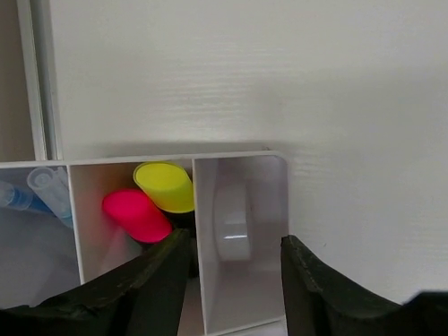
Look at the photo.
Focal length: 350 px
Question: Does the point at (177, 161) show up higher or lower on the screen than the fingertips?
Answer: higher

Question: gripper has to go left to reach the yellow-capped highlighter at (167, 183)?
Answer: yes

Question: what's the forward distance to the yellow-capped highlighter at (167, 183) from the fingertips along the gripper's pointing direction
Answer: 30 mm

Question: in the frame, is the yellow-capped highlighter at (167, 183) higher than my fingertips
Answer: yes

